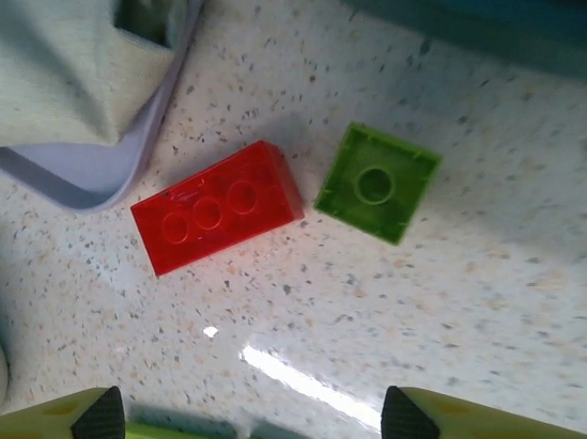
I need to point straight at the green brick @ (x=379, y=176). How much left/right, how much up/down?
(a) left: 0.043 m, down: 0.033 m
(b) right: 0.043 m, up: 0.033 m
(c) left: 0.043 m, up: 0.033 m
(d) right: 0.043 m, down: 0.033 m
(b)
Does the hand's line of travel pass the small red plastic brick @ (x=246, y=196) at a distance of 0.01 m or less?
(a) Yes
(b) No
(b)
How far is the green brick @ (x=379, y=176) in front of your fingers, counting only the direction they point?
(a) 0.069 m
(b) 0.103 m
(a)
Advance the TCP 0.04 m along its approach direction: would it remain short of the small red plastic brick @ (x=246, y=196)?
(a) No
(b) Yes
(b)
